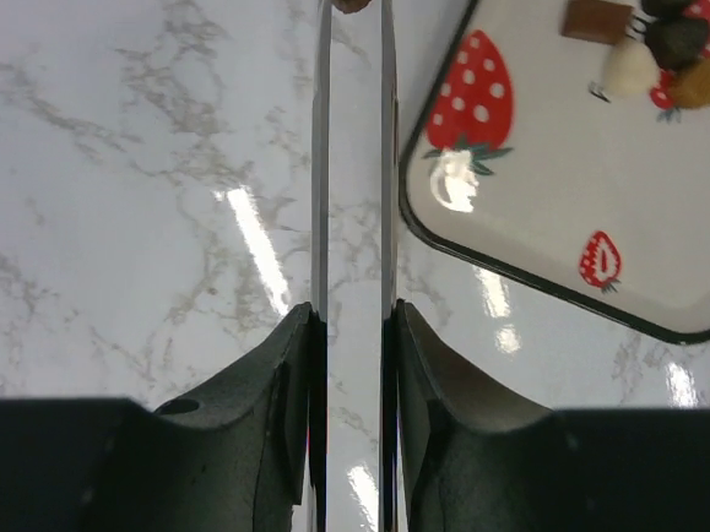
Operator: I want a half-size crop that excludes the part of the strawberry-print tray @ 606,204. Which half do I discard, left or right?
Robot: right
Operator: Pushing it toward the image centre, which direction does the strawberry-print tray @ 606,204 go: right or left?
Robot: left
